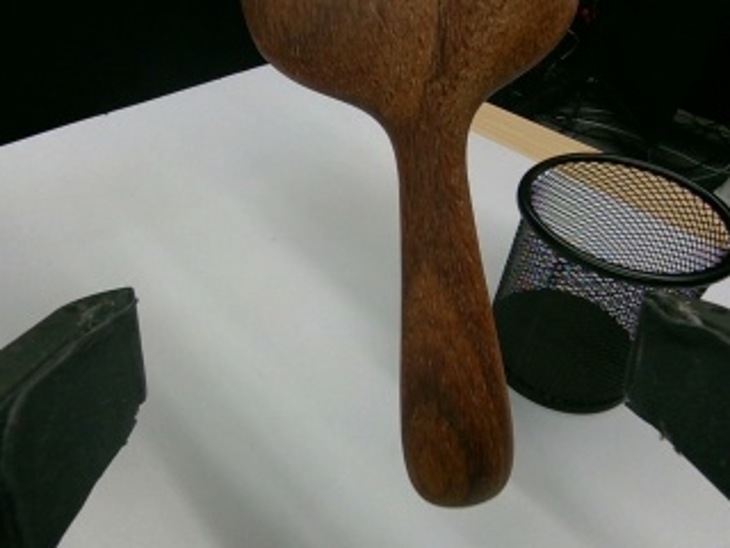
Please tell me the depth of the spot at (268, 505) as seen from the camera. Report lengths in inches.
Around 8.4 in.

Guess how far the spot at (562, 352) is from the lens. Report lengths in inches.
It's 9.2 in away.

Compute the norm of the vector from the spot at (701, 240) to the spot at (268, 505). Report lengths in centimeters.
It's about 22.1 cm.

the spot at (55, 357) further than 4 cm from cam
Yes

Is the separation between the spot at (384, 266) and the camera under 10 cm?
No

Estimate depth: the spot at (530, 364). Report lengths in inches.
About 9.7 in from the camera.

